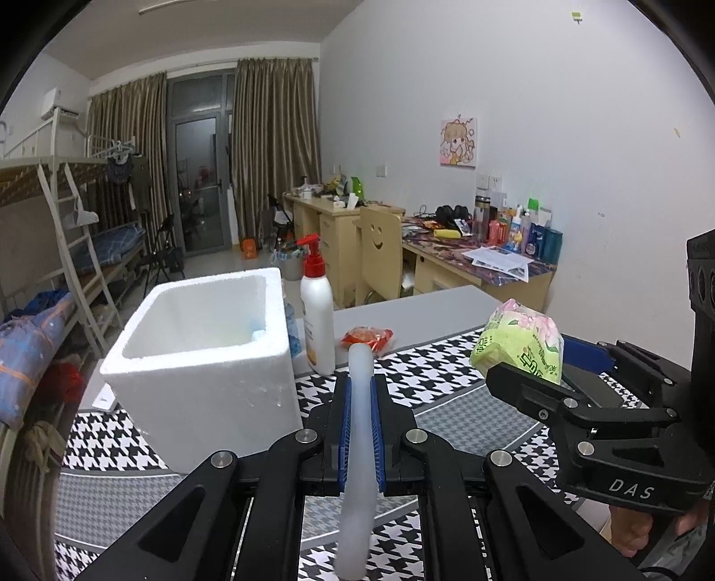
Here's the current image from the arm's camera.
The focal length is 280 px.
I want the one farther from the camera, point (x=259, y=218) or point (x=405, y=356).
point (x=259, y=218)
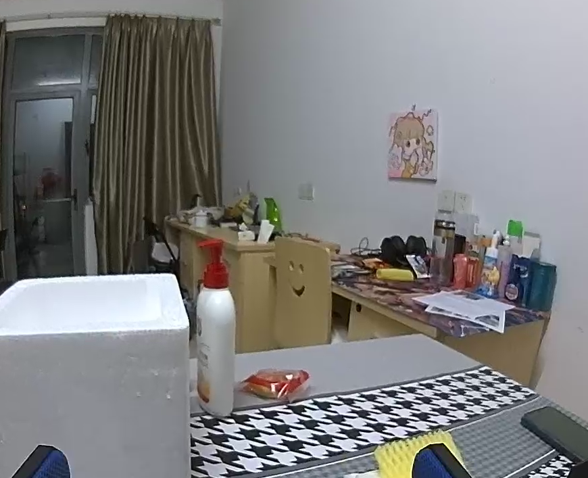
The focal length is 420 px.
I want the one farther from the camera, point (x=340, y=188) or point (x=209, y=314).
point (x=340, y=188)
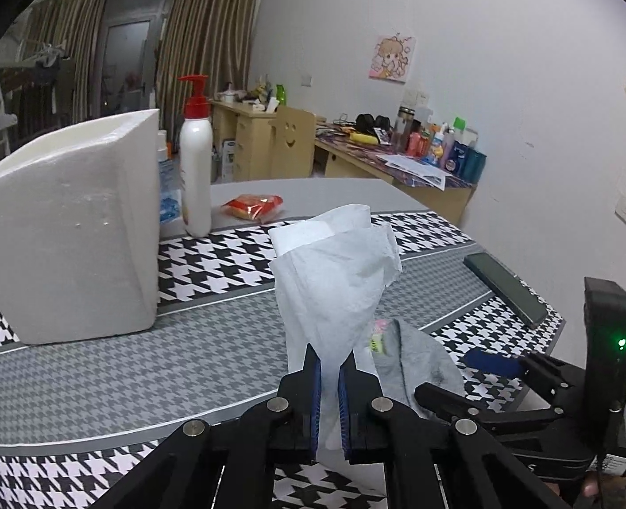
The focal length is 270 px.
I want the one farther from the camera, point (x=336, y=85) or point (x=149, y=157).
point (x=336, y=85)
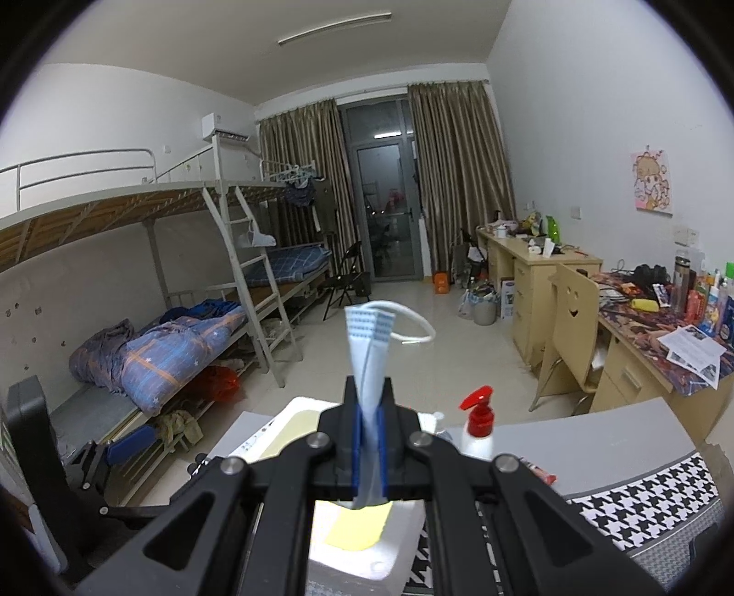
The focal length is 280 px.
I want the one farther from the camera, point (x=438, y=257) or point (x=510, y=469).
point (x=438, y=257)
